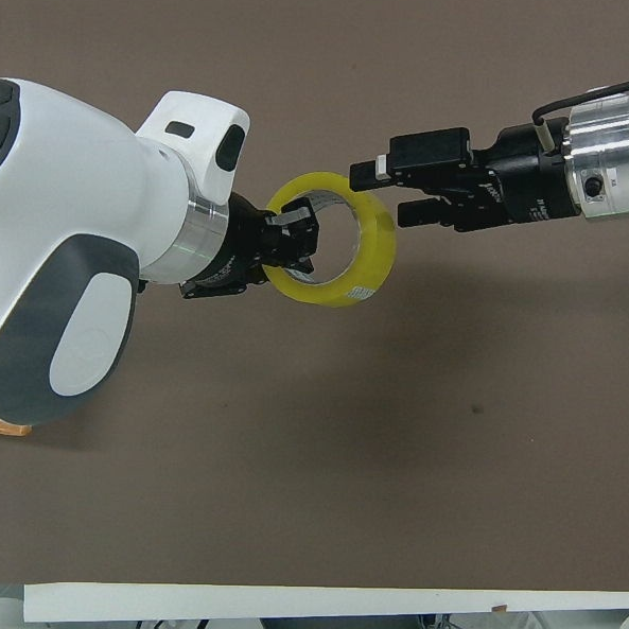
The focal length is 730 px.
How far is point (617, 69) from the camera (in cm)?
87.5
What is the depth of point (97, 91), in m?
0.872
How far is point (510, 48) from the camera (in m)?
0.877
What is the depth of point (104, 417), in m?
0.840
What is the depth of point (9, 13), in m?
0.878
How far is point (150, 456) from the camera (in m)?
0.836
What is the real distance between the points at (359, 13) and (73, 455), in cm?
61.7
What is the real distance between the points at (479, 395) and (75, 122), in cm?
60.3
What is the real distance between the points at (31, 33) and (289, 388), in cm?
52.7
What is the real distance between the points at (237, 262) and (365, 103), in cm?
40.9
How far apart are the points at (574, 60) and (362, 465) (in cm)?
54.2
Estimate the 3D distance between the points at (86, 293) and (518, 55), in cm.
65.8
